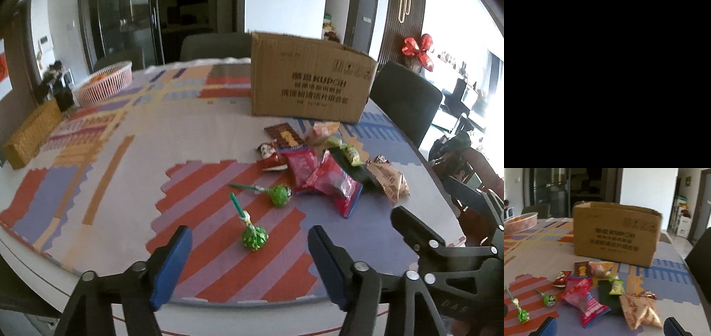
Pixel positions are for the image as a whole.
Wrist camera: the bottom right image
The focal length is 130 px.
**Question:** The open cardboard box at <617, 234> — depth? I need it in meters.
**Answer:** around 0.333 m

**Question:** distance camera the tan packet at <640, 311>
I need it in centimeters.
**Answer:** around 18.2 cm

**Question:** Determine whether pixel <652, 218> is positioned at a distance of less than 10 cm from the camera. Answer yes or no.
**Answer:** no

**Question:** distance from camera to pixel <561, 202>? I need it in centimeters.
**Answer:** around 175.3 cm

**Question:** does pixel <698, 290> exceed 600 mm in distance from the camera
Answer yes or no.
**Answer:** no

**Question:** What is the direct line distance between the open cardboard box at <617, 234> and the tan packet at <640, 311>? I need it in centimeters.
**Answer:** around 20.4 cm

